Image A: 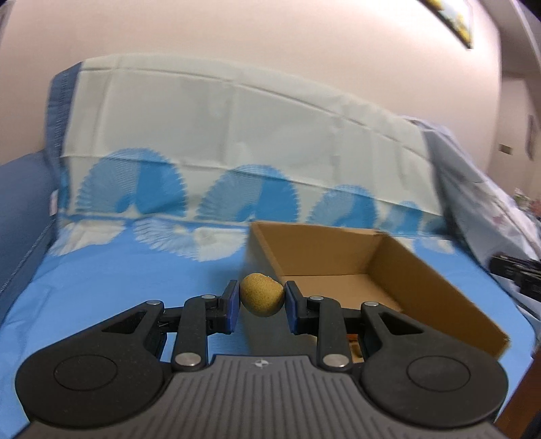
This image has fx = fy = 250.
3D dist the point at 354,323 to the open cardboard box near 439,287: 14 inches.
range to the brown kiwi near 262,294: 5 inches.
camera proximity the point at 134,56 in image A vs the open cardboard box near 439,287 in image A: The open cardboard box near 439,287 in image A.
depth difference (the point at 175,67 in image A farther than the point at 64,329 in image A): 10 inches.
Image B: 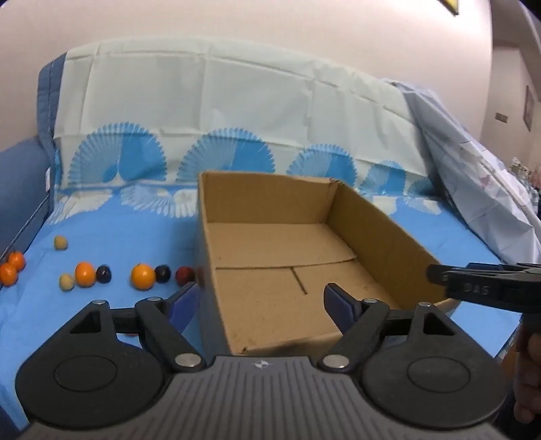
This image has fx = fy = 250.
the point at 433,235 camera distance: 26 inches.
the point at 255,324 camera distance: 12 inches.
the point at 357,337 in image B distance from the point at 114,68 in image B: 28 inches.
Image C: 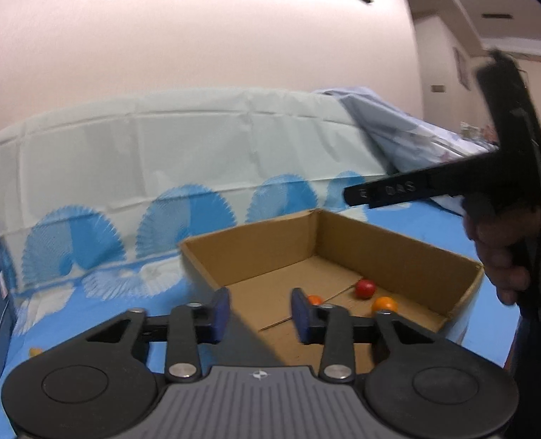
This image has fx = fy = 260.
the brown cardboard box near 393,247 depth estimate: 15 inches.
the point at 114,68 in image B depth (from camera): 18 inches.
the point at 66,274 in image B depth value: 11 inches.
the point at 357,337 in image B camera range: 3 inches.
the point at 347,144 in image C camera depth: 38 inches.
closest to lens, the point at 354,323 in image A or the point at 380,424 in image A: The point at 380,424 in image A.
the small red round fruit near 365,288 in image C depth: 15 inches.
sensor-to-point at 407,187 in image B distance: 37 inches.
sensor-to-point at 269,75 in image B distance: 24 inches.
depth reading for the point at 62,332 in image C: 13 inches.
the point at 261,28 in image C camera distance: 34 inches.
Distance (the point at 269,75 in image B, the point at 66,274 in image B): 27 inches.
